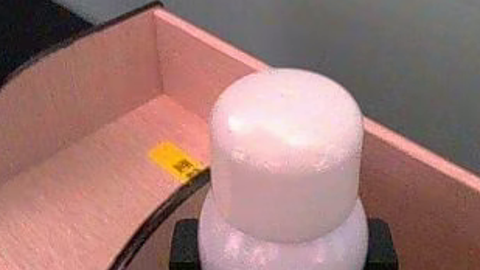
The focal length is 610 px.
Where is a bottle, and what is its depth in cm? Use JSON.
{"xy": [281, 228], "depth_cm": 12.7}
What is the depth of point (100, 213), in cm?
27.3
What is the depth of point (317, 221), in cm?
12.7
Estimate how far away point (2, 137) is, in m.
0.28
